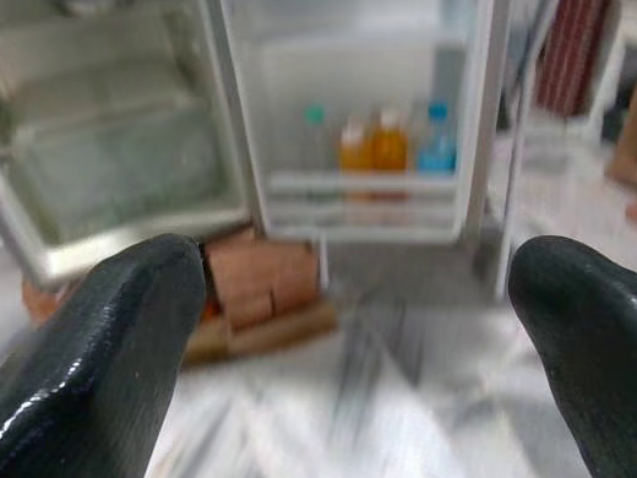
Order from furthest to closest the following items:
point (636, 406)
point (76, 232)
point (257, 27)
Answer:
1. point (76, 232)
2. point (257, 27)
3. point (636, 406)

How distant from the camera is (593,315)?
75 mm

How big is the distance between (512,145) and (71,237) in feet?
2.92

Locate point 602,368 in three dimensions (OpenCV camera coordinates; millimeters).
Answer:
(43, 20, 75)

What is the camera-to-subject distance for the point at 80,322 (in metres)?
0.07

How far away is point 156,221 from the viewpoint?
102.8cm

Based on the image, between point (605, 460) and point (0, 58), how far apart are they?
118.5cm

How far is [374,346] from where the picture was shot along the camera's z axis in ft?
3.44

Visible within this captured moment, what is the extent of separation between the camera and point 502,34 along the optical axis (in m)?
0.68

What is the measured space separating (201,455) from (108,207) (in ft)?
1.64

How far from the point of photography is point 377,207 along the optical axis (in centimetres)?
86.0

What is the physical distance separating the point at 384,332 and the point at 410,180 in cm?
39.6

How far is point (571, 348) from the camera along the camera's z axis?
8.2 centimetres

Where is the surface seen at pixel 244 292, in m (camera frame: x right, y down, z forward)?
(-0.147, 0.104, 0.990)

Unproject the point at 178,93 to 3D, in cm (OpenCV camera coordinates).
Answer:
(-26.1, -27.0, 93.1)

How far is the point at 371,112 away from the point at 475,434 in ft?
1.93

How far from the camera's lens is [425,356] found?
1019 millimetres

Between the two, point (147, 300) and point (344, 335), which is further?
point (344, 335)

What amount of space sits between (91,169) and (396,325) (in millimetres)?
687

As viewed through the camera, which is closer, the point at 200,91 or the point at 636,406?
the point at 636,406

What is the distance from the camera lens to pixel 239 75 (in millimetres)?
738

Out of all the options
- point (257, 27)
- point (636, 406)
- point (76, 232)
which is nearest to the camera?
point (636, 406)

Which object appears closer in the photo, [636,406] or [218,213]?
[636,406]
